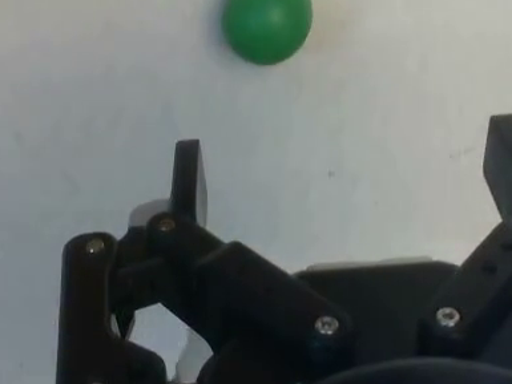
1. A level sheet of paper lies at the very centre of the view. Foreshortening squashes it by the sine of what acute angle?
approx. 56 degrees
